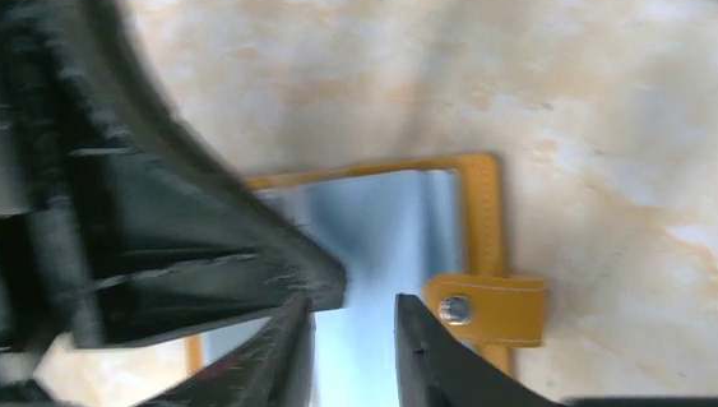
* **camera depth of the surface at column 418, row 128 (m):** 0.203
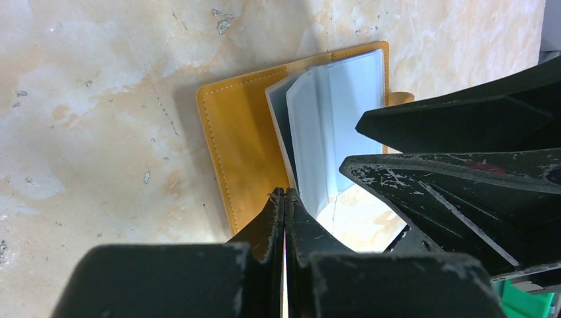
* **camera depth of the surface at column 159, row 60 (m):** 0.133
